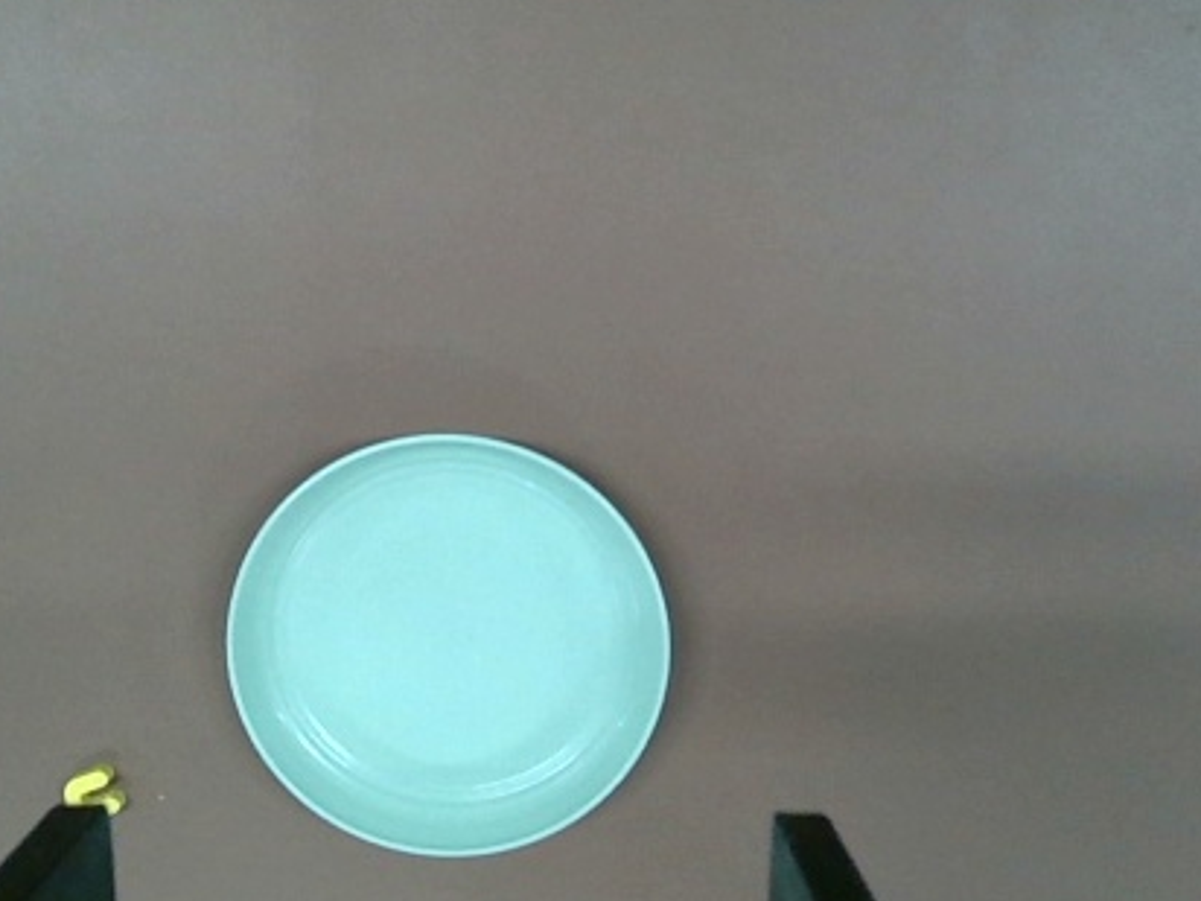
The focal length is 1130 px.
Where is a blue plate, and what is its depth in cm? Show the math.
Position in the image: (450, 613)
Endpoints: (228, 645), (669, 645)
Size in pixels = 669 - 228 = 441 px
Real size: about 19.7 cm
Distance from the camera = focal length * real size / size in pixels = 1130 * 19.7 / 441 = 50.5 cm
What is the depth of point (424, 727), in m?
0.532
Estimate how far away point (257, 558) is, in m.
0.497
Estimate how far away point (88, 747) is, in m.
0.541
